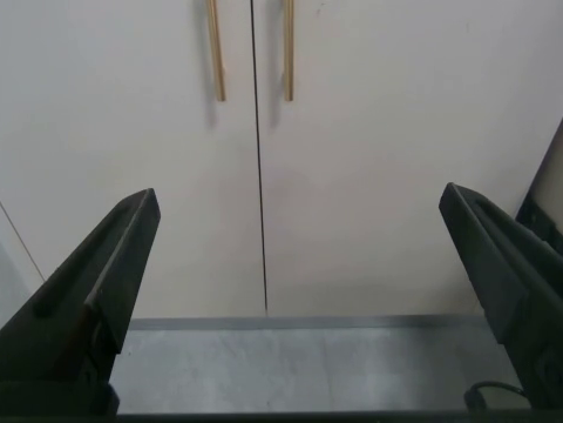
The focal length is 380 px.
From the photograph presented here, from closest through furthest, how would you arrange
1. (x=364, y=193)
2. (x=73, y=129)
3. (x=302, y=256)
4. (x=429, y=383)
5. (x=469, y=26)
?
1. (x=469, y=26)
2. (x=73, y=129)
3. (x=364, y=193)
4. (x=302, y=256)
5. (x=429, y=383)

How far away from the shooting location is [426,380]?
0.73 meters

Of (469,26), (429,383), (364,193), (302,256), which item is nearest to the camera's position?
(469,26)

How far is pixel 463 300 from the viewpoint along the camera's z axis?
0.70 meters

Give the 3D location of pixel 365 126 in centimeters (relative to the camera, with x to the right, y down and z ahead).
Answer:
(10.4, -10.5, 48.0)

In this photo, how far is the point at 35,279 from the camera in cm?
63.4

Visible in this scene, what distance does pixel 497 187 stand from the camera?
0.54 metres

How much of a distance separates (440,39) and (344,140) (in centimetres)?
15.1

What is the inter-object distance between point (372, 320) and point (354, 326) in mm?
39

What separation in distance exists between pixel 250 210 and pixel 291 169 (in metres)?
0.09

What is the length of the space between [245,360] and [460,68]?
0.62m

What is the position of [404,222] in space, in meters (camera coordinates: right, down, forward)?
(0.183, 0.017, 0.581)

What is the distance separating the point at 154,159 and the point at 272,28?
0.722 feet

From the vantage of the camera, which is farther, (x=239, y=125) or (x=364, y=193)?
(x=364, y=193)

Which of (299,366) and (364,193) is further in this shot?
(299,366)

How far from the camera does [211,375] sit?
73.2 cm

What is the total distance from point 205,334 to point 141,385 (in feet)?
0.51

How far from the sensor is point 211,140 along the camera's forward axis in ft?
1.60

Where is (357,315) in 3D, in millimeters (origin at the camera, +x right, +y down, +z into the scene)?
(141, 193, 716)

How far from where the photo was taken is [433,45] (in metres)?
0.42

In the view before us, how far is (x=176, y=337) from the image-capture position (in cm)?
79.2

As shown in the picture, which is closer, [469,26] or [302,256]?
[469,26]

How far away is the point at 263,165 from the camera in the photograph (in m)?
0.51
